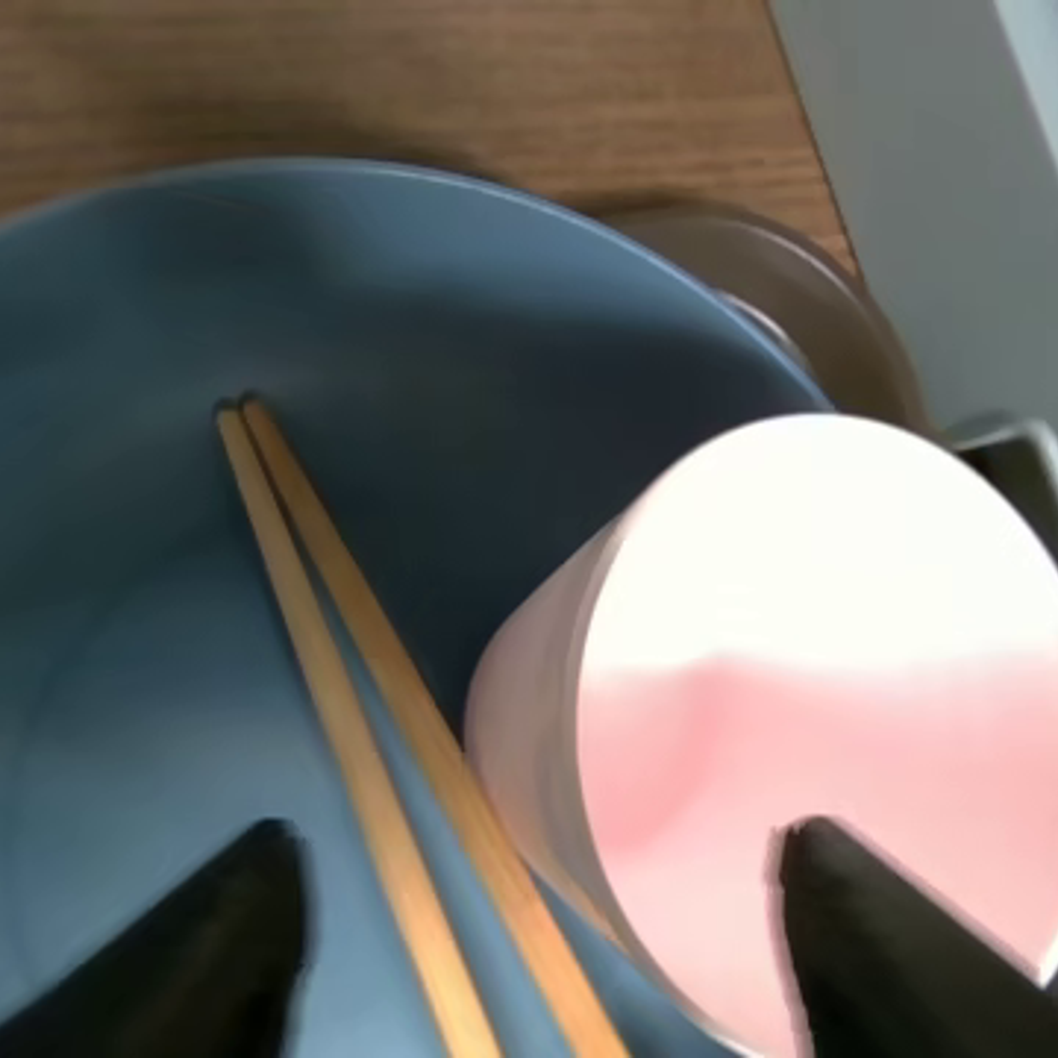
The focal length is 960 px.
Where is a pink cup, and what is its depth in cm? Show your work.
Location: (800, 650)
Edge pixels: (608, 523), (1053, 968)
Apparent size = sqrt((1053 - 608)^2 + (968 - 523)^2) = 629 px
Real size: about 7.6 cm
Depth = focal length * real size / apparent size = 960 * 7.6 / 629 = 11.6 cm
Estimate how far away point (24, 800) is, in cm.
15.7
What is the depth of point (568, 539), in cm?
19.5
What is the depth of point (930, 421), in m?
0.227
